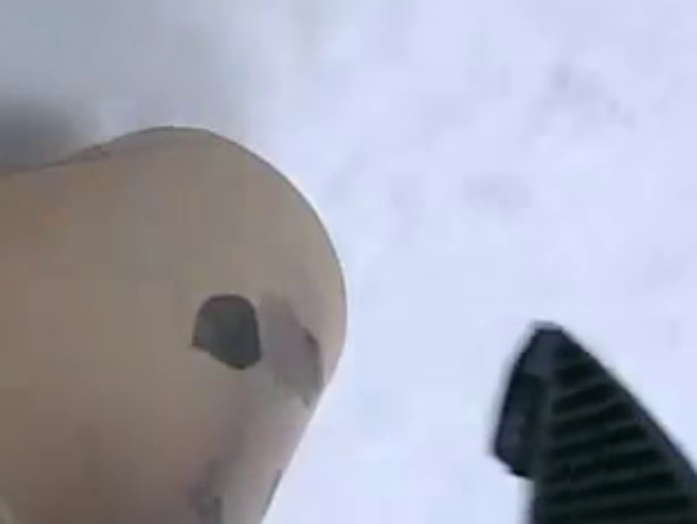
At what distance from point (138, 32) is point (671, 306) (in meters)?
0.12

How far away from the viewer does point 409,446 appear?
207 millimetres

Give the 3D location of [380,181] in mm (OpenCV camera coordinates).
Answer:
(6, -15, 189)

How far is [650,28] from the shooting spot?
200 mm

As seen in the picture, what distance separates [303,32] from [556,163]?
0.06m

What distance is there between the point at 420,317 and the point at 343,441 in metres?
0.03

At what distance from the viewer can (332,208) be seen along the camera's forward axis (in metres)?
0.19

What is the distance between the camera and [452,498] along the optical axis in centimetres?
21.4

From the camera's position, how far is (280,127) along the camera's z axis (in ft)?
0.59

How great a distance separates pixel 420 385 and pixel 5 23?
10.4 centimetres

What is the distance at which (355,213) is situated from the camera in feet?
0.62

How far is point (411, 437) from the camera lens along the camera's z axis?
8.13 inches

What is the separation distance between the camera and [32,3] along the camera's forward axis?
158 millimetres

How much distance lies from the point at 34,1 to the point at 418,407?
106mm

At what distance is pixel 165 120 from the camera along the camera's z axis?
0.564 ft

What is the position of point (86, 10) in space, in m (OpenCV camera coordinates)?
(-0.043, -0.041, 0.162)

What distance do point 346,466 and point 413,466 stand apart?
15 millimetres

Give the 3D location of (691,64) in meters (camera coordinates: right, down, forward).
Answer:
(0.067, -0.039, 0.205)
